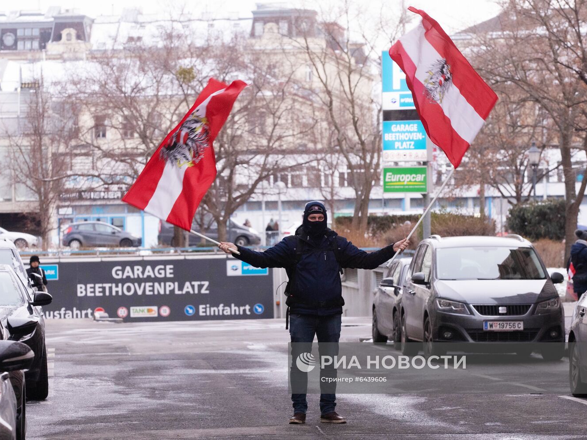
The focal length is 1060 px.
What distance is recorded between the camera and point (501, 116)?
32771 mm

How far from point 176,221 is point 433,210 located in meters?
25.4

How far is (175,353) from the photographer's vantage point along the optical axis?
57.3ft

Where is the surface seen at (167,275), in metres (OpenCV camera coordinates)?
(-4.35, 1.92, 36.66)

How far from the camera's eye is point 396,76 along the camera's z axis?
22371 millimetres

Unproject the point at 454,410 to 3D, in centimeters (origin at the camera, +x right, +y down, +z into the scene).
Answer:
(139, 165, 919)

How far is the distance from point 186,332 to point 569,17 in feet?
37.2

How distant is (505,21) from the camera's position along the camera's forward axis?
26.6 metres

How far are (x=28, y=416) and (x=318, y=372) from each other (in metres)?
4.40

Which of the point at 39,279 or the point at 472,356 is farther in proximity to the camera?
the point at 39,279

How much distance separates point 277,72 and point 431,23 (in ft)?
99.1

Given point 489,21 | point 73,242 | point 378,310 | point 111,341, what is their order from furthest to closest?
point 73,242 → point 489,21 → point 111,341 → point 378,310

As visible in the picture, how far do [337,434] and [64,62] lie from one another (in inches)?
1640

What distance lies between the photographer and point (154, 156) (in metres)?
9.73

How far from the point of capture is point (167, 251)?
4035 cm

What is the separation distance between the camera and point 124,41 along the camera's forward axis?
43.3m

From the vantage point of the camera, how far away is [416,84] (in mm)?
10678

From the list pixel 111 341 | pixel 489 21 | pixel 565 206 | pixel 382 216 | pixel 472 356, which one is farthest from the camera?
pixel 382 216

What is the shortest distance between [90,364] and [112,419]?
669cm

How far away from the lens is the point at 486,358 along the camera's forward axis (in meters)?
14.6

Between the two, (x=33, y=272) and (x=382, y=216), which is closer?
(x=33, y=272)

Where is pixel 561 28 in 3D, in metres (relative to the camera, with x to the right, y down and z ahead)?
(5.66, -4.04, 22.40)

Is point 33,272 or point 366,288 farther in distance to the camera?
point 366,288
